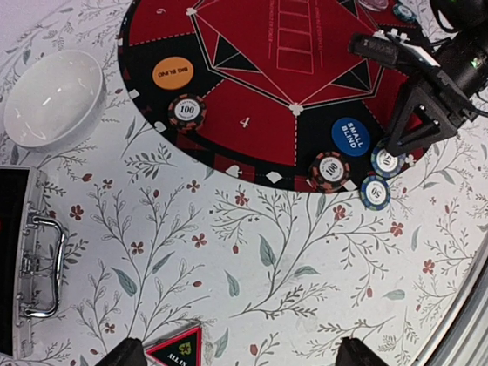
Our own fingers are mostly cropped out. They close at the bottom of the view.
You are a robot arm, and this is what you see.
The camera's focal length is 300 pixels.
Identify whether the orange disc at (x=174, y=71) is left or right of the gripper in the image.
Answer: Left
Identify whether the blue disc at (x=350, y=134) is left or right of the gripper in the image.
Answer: Right
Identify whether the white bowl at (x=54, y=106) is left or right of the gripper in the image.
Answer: Left
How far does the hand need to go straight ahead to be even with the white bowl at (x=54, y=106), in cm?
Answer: 23.4 centimetres
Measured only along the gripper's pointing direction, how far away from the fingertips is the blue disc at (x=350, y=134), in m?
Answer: 0.257 metres
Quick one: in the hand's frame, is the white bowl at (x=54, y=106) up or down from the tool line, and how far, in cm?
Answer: Up 6.8 centimetres
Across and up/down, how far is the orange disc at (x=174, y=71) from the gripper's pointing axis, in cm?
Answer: Left 7.9 centimetres; up 9.1 centimetres
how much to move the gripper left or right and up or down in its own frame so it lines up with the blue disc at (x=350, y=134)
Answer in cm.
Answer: Right 12.3 centimetres; up 2.4 centimetres
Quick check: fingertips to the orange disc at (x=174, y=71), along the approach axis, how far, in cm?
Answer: 29.3 centimetres
